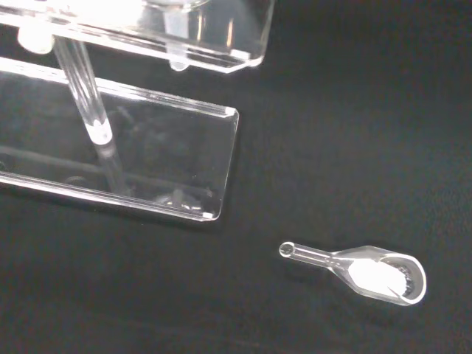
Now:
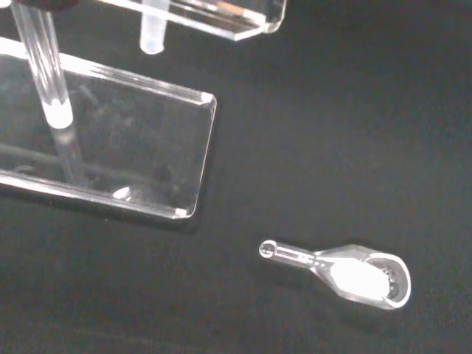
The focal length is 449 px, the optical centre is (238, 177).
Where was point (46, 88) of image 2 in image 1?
[87, 111]
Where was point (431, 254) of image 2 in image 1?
[449, 253]
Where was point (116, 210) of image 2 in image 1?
[150, 214]
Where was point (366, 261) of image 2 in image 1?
[381, 261]
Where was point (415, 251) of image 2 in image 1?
[432, 250]
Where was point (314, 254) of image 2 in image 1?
[330, 254]
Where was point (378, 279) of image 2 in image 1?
[394, 277]
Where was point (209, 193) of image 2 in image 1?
[233, 198]
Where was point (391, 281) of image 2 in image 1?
[407, 279]
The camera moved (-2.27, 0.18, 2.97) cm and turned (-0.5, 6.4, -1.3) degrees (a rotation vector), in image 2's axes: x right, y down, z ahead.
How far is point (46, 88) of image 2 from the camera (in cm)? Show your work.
In image 1: (87, 111)
Lens distortion: small
With the camera's turn undone = (87, 111) rotated by (0.5, -6.4, 1.3) degrees = (30, 100)
Disparity in x = 30 − 46 = -16 px
Pixels from centre = 30 − 238 = -208 px
Depth = (focal length × move right − pixels from centre × move ahead) / disparity = (449 × (-2.27) − (-208) × 2.97) / (-16) = (-1019.23 − (-617.76)) / (-16) = -401.47 / (-16) = 25.1 cm
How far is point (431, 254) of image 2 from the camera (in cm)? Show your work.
In image 1: (449, 253)
Lens distortion: small
With the camera's turn undone = (449, 253) rotated by (0.5, -6.4, 1.3) degrees = (389, 250)
Disparity in x = 389 − 431 = -42 px
Pixels from centre = 389 − 238 = 151 px
Depth = (focal length × move right − pixels from centre × move ahead) / disparity = (449 × (-2.27) − 151 × 2.97) / (-42) = (-1019.23 − 448.47) / (-42) = -1467.7 / (-42) = 34.9 cm
